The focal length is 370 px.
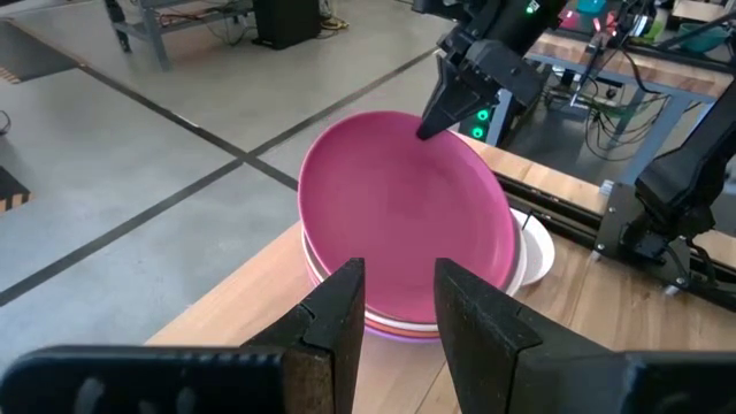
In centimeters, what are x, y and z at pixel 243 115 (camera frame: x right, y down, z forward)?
(-84.0, -62.4, 245.2)

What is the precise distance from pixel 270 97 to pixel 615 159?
229.9cm

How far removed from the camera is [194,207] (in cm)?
179.4

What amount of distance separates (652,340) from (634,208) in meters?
0.26

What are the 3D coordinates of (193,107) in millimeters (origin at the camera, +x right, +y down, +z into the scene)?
(-1188, -690, 2489)

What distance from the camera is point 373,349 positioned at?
0.29 meters

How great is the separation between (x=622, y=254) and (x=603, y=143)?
7.065ft

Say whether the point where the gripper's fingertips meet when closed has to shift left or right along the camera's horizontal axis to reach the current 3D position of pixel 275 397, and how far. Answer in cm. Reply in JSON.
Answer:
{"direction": "left", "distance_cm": 1.9}

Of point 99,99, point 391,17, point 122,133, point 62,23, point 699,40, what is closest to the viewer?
point 699,40

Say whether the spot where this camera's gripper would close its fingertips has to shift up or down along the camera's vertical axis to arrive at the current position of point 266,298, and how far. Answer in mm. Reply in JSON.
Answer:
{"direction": "down", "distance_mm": 57}

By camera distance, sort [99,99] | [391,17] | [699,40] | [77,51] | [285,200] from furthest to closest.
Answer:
[391,17] → [77,51] → [99,99] → [285,200] → [699,40]

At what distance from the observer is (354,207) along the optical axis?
31.8 cm

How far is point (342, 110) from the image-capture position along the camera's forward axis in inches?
102.39

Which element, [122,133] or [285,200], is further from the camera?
[122,133]

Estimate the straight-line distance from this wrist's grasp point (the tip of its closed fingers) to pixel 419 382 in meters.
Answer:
0.20

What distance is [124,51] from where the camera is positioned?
306.3 centimetres

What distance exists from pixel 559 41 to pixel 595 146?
109.6 centimetres

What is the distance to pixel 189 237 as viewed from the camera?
5.437 ft

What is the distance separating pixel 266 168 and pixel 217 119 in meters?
0.65

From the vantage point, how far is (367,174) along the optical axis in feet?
1.11

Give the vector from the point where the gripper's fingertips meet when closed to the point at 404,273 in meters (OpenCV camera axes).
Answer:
(0.017, 0.032, 0.193)

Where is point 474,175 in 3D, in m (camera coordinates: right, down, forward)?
(0.100, -0.034, 0.360)

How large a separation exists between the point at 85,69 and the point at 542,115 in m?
3.39

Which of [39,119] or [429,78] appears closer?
[39,119]

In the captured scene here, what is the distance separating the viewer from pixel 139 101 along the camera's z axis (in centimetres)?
249.1

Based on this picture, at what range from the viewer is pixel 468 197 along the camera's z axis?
35.5 centimetres

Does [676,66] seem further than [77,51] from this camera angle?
No
